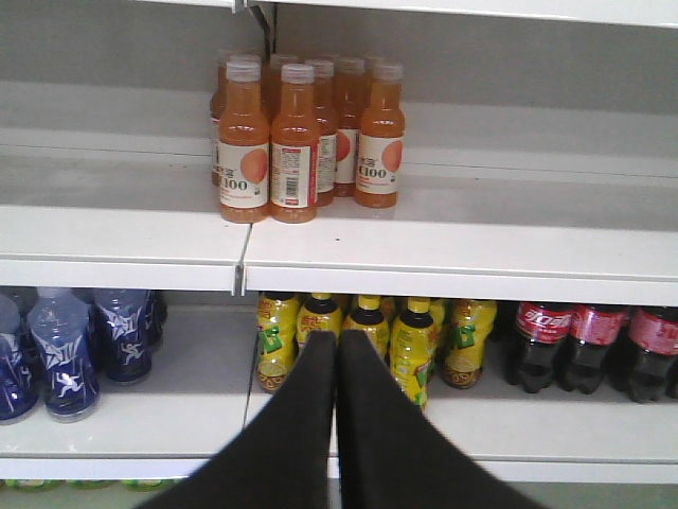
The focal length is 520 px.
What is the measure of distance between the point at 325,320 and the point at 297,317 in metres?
0.052

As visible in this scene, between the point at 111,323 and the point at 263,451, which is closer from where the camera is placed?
the point at 263,451

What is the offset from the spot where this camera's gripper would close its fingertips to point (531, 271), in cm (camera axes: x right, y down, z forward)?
(22.5, 0.9, 48.8)

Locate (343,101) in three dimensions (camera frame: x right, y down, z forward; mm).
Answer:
(10, -193, 737)

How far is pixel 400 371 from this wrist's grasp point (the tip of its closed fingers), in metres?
0.642

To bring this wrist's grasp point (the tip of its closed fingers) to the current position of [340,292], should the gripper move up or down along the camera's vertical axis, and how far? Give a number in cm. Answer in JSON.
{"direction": "down", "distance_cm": 3.2}

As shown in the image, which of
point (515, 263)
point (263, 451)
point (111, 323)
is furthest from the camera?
point (111, 323)

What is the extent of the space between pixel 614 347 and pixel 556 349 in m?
0.117

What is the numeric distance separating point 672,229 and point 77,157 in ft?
2.990

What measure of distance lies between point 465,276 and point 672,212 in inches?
17.19

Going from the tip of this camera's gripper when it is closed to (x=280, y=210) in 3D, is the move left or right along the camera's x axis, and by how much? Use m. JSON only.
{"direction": "left", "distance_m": 0.074}

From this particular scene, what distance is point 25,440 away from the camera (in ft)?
2.327

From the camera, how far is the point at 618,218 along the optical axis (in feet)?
2.546

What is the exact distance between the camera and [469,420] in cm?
79.3

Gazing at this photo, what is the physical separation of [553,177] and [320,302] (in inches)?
18.70

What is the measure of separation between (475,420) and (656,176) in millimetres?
528

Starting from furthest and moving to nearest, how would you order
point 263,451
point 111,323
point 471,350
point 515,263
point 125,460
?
point 471,350, point 111,323, point 125,460, point 515,263, point 263,451

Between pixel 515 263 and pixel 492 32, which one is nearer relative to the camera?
pixel 515 263

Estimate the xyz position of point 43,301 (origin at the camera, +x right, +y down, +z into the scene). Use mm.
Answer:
(-377, 82, 683)

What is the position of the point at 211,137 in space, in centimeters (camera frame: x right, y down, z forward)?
(-18.9, -15.3, 79.4)

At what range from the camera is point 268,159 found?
663 millimetres

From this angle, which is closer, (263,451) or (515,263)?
(263,451)

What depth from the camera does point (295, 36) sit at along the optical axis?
0.806 metres

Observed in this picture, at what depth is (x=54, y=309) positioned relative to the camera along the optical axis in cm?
68.3

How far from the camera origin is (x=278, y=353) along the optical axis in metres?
0.786

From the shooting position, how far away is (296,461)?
68 mm

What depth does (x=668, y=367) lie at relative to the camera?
0.826m
